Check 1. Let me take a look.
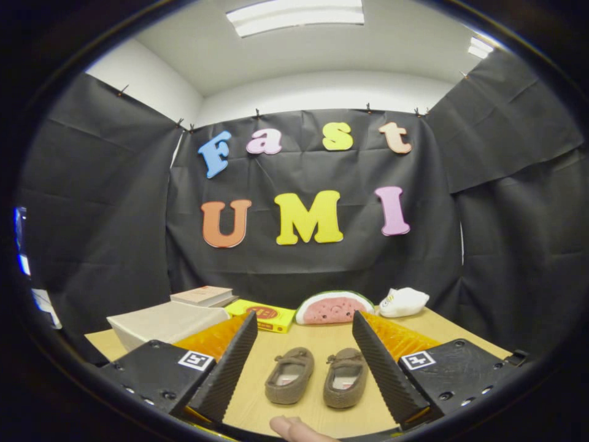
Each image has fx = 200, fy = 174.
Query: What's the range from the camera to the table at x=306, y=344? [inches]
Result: 19.6
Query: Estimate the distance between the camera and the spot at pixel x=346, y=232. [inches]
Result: 39.7
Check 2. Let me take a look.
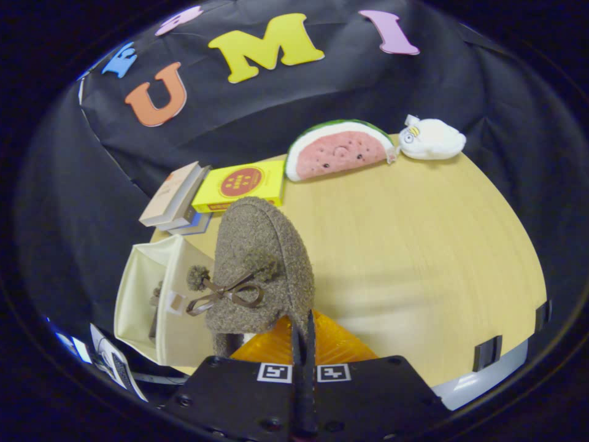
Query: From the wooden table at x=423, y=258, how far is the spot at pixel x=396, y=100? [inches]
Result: 26.8
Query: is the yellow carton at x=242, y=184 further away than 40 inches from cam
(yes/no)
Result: no
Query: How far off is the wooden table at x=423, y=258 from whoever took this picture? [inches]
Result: 11.9
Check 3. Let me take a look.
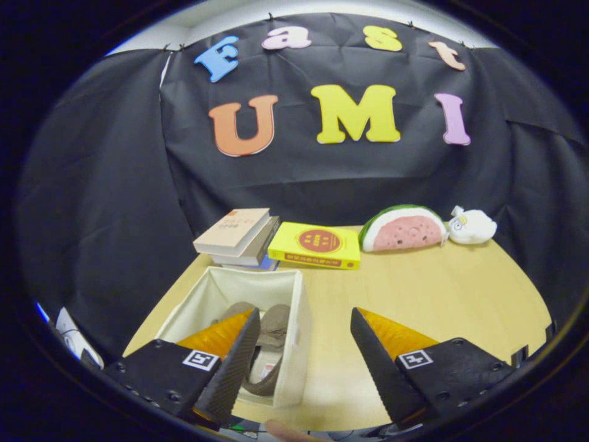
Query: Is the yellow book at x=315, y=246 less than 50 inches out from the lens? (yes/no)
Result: yes
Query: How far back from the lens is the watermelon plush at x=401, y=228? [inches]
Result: 20.8
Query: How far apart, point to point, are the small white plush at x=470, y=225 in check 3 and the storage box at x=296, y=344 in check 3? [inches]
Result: 25.5
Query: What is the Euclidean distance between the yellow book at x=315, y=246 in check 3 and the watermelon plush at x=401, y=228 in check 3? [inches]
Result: 10.5
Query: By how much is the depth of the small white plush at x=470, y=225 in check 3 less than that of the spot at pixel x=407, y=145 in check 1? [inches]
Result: 21.7
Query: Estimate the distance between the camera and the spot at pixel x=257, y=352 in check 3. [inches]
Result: 11.3
